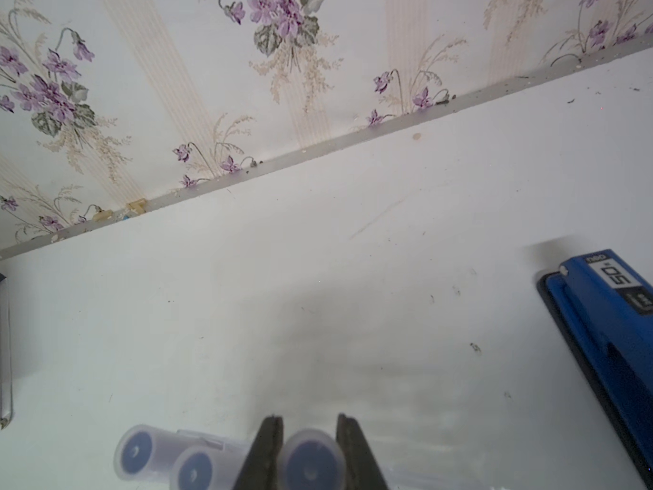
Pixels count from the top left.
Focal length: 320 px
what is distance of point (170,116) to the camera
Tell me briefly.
Around 32.6 cm.
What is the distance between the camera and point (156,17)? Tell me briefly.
About 26.8 cm.
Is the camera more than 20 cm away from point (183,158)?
yep
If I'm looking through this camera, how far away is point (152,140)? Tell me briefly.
That's 33.9 cm.
